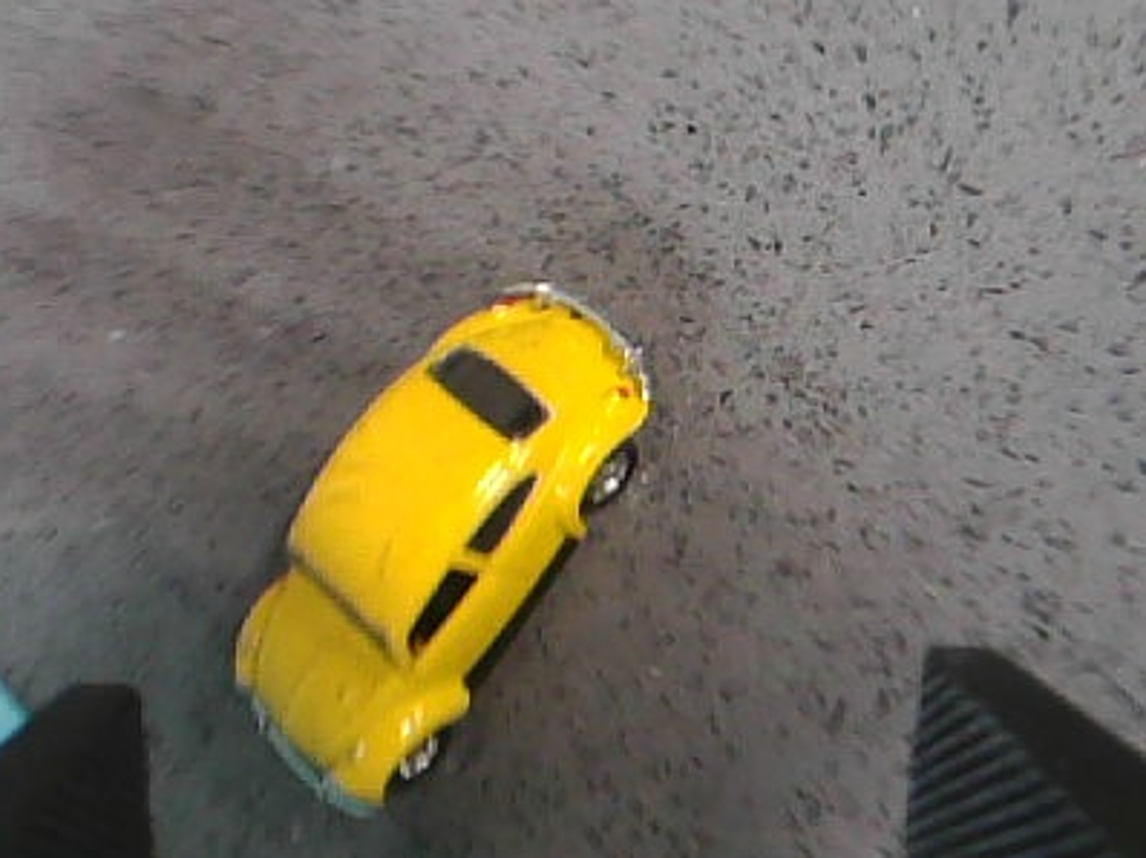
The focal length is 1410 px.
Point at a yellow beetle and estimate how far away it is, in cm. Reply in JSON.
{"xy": [453, 499], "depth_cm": 25.2}
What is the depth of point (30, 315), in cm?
37.1
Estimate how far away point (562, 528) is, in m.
0.279
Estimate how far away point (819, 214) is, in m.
0.282
